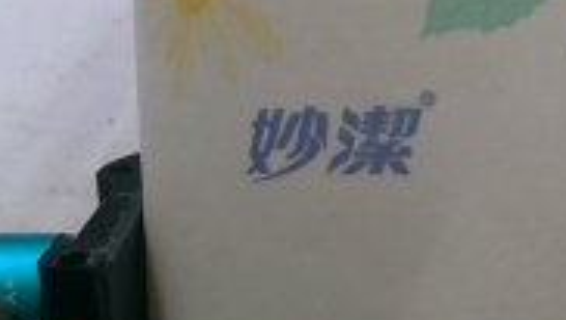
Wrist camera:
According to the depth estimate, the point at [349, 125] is 2.6 inches from the camera.
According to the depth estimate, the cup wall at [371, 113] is 2.6 inches from the camera.
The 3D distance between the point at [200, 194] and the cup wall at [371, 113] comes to 0.8 inches.
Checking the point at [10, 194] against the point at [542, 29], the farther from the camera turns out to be the point at [10, 194].
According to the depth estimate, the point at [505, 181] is 2.7 inches from the camera.
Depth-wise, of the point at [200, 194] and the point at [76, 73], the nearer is the point at [200, 194].
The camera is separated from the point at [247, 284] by 2.8 inches.
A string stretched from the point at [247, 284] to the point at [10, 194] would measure 8.2 inches.
